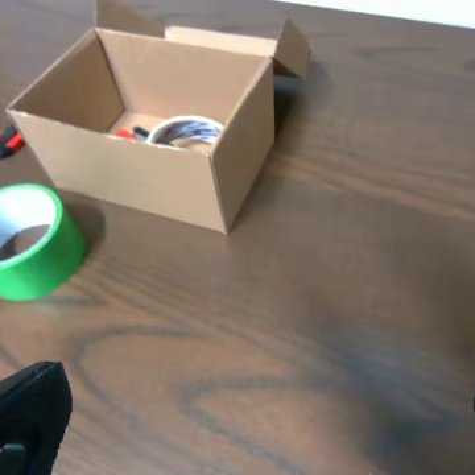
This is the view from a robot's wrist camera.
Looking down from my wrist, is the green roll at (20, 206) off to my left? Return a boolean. true
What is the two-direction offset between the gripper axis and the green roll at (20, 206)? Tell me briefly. You'd move 22.5 cm left and 6.3 cm down.
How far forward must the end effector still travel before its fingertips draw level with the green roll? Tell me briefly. About 28.3 cm.
